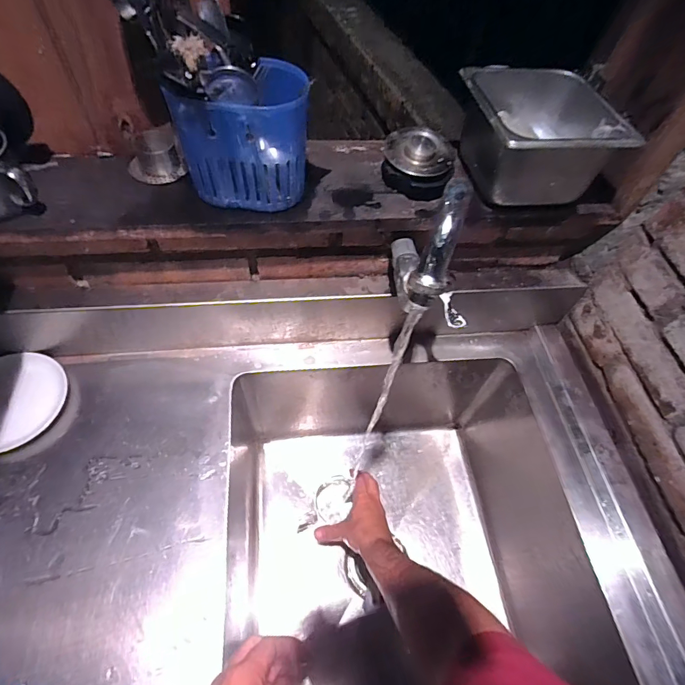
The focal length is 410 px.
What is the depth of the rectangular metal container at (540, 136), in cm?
48.8
